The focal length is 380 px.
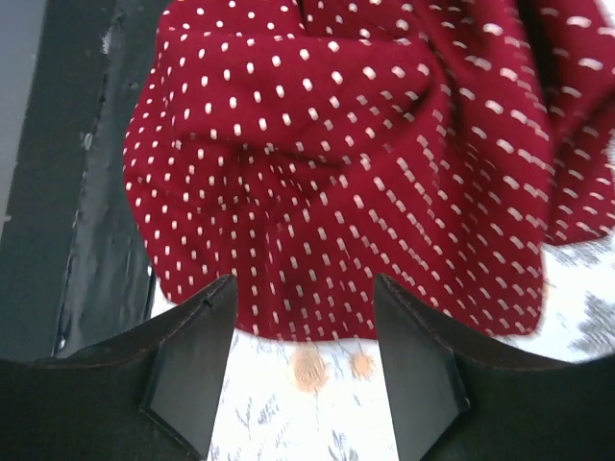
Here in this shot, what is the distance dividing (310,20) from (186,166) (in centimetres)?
10.3

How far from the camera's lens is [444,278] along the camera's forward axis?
208 millimetres

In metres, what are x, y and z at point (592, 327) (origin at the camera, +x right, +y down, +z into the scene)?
(0.190, 0.062, 0.248)

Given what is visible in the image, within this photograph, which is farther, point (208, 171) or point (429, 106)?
point (208, 171)

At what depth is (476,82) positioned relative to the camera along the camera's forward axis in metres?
0.152

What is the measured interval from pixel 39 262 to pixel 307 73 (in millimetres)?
246

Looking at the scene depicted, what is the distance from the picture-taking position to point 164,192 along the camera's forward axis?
0.745ft

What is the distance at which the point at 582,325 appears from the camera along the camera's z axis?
0.817 ft

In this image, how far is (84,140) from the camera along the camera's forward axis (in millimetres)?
280

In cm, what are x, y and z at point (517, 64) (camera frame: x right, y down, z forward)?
(8.2, -6.6, 14.5)

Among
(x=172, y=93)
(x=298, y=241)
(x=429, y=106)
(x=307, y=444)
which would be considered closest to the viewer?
(x=429, y=106)

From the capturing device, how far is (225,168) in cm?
21.2

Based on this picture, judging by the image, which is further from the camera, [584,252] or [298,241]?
[584,252]

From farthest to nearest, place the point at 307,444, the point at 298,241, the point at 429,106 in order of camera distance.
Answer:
the point at 307,444 → the point at 298,241 → the point at 429,106

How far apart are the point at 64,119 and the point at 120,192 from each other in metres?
0.073

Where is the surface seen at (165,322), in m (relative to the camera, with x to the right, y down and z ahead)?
(-0.035, 0.022, 0.094)

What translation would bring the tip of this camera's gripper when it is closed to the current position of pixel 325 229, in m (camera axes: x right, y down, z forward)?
(0.011, -0.022, 0.049)

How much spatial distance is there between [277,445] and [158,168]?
0.646 feet

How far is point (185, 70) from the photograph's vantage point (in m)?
0.174

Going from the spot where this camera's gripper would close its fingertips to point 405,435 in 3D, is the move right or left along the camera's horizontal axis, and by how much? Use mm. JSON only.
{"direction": "right", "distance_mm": 27}

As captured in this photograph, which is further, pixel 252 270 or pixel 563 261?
pixel 563 261

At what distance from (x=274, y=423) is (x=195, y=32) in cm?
23.9

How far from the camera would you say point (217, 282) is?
0.129 metres

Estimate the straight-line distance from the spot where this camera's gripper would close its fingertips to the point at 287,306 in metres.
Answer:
0.072

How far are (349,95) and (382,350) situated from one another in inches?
4.06

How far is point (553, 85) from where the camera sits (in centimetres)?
15.8

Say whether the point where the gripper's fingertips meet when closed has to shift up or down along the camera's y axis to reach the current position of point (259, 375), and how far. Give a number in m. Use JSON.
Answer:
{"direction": "down", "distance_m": 0.077}
